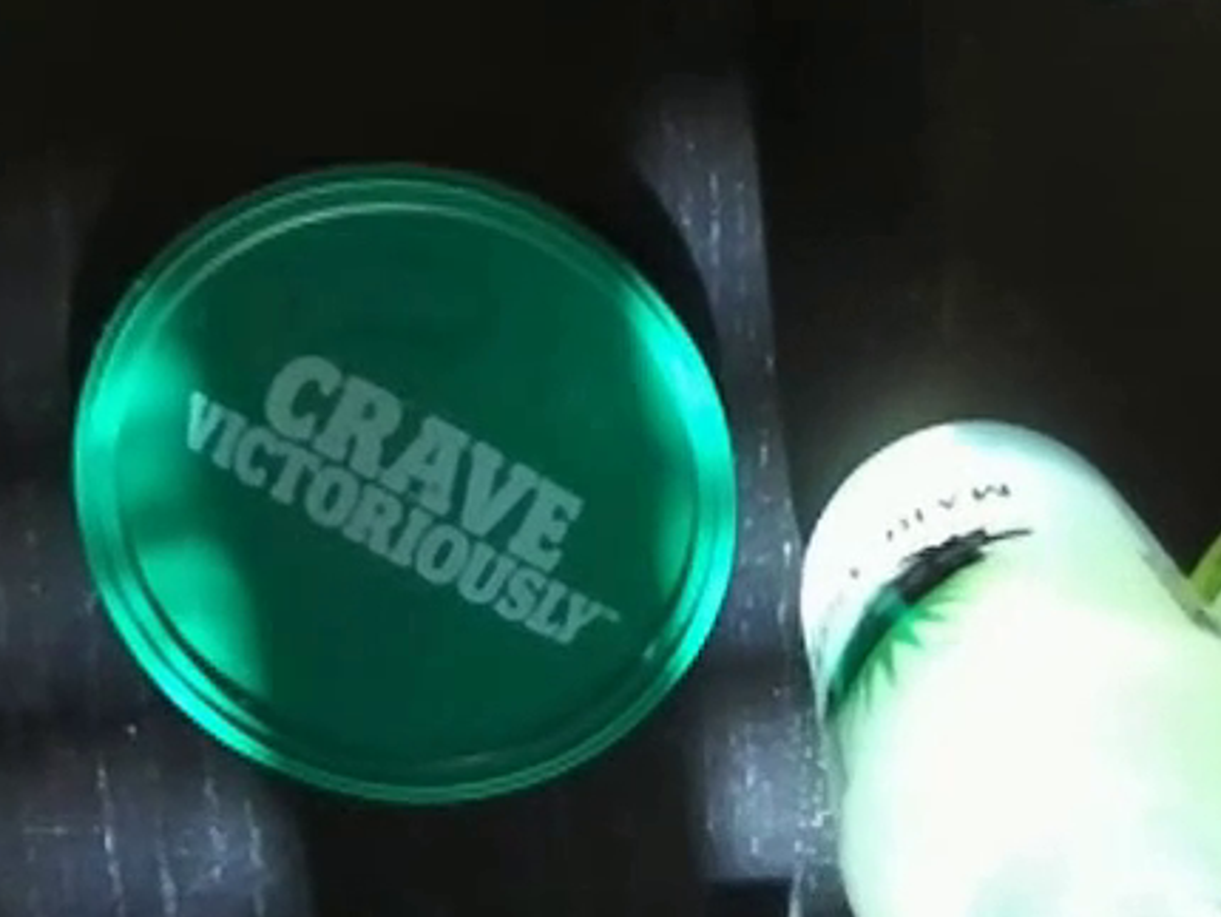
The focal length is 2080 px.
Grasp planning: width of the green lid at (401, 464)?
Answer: Somewhere near 8.7 cm.
